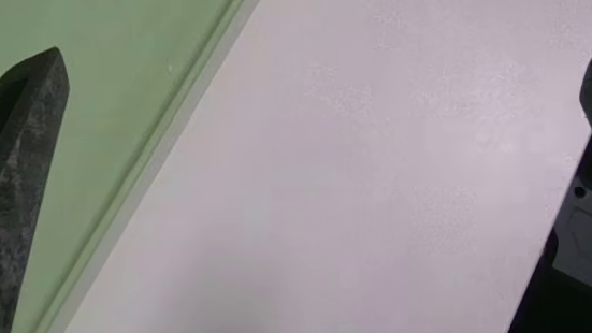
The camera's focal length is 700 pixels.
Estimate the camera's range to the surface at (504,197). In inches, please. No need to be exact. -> 11 in
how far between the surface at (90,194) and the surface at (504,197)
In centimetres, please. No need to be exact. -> 16 cm
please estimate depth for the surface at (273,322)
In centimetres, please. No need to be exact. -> 25 cm
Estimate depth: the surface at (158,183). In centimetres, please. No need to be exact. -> 26 cm
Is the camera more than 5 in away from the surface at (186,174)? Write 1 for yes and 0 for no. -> 1
